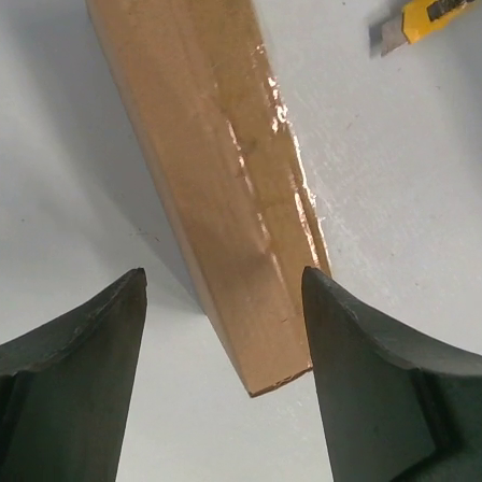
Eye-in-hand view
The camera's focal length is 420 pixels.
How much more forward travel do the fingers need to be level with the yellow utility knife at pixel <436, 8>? Roughly 0.184 m
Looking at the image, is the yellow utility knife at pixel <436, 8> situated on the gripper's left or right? Right
